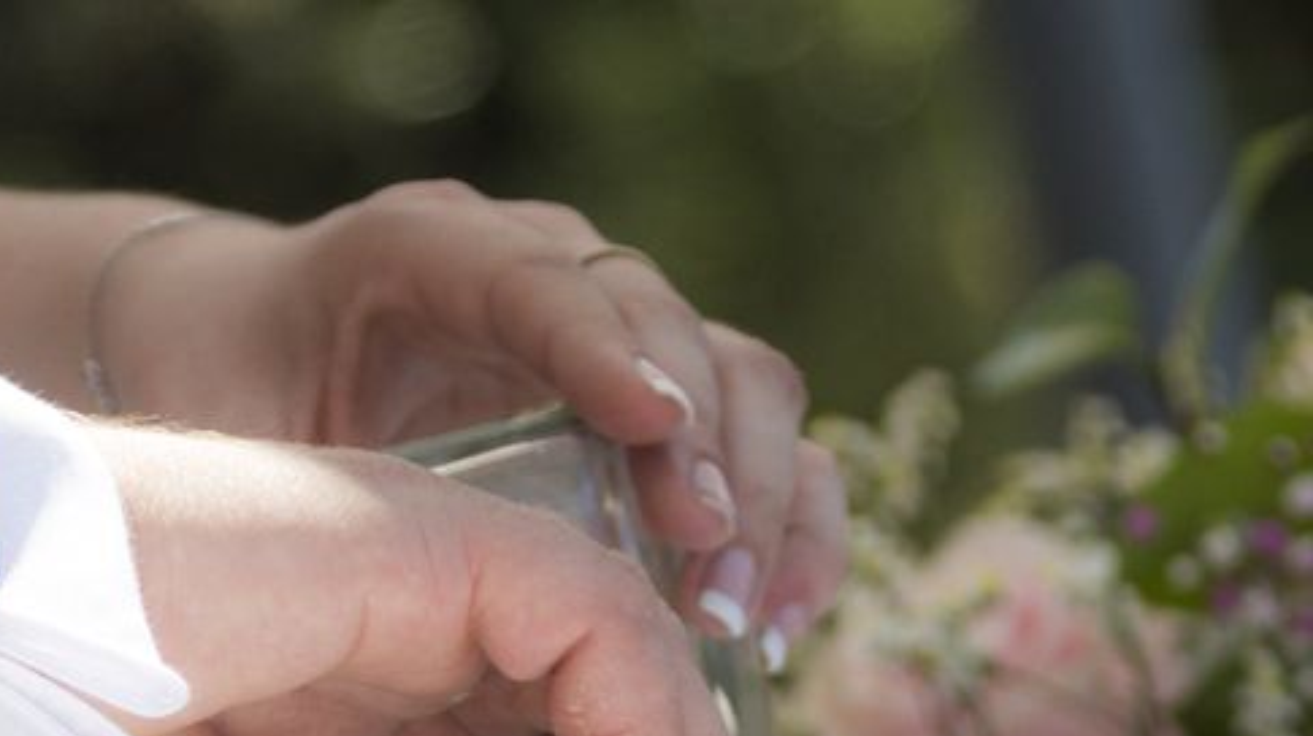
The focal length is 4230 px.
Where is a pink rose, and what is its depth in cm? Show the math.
Position in the image: (1019, 704)
Endpoints: (802, 710), (1184, 669)
Size in pixels = √((1184 − 802)² + (710 − 669)²) = 384 px
Actual size ≈ 8.4 cm
Distance from the camera = focal length × actual size ÷ size in pixels = 4230 × 8.4 ÷ 384 = 92.5 cm
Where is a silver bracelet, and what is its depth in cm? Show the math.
Position in the image: (101, 288)
Endpoints: (87, 391), (152, 217)
Size in pixels = √((152 − 87)² + (391 − 217)²) = 186 px
Actual size ≈ 3.7 cm
Distance from the camera = focal length × actual size ÷ size in pixels = 4230 × 3.7 ÷ 186 = 84.1 cm
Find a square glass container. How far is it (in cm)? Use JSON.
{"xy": [729, 672], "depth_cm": 73.9}
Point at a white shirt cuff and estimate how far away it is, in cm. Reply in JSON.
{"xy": [9, 650], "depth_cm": 57.0}
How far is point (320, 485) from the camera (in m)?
0.609
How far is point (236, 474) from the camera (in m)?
0.605
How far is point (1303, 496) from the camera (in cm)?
86.7
